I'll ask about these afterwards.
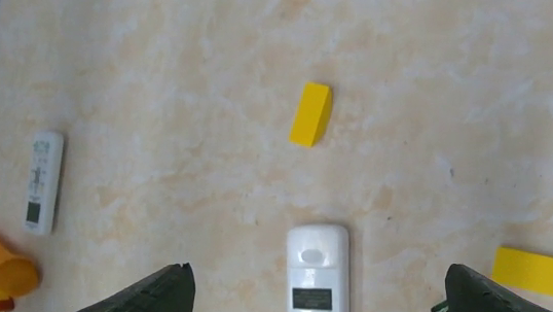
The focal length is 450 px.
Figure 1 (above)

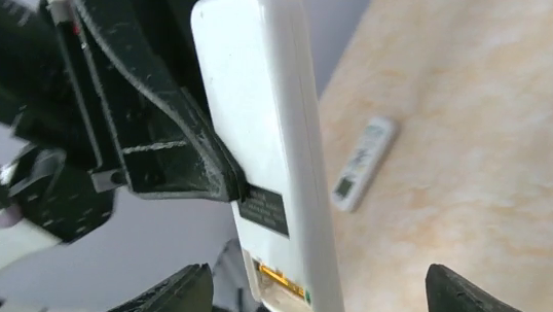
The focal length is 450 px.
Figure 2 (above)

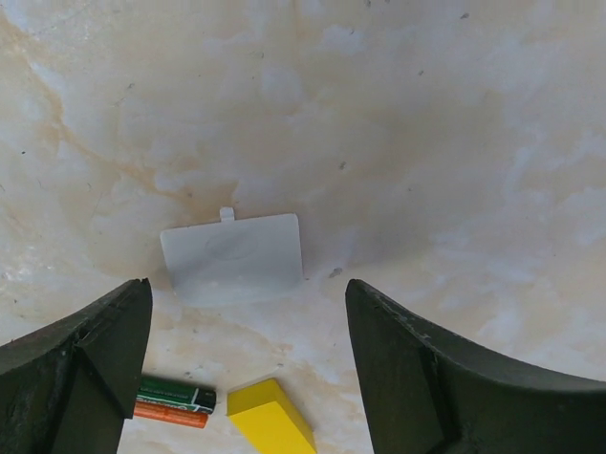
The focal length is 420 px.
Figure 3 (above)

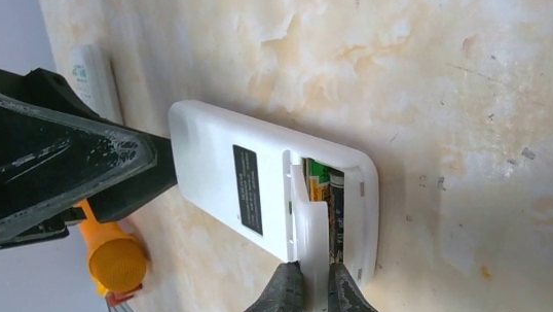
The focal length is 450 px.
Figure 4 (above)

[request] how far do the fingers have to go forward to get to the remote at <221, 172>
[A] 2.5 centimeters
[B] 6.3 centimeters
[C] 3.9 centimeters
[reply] [B] 6.3 centimeters
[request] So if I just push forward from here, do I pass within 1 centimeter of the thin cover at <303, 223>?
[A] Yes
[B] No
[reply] [B] No
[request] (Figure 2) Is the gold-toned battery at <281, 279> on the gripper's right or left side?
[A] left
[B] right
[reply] [A] left
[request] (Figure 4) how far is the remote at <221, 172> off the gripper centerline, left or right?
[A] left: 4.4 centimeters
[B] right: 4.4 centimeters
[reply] [A] left: 4.4 centimeters
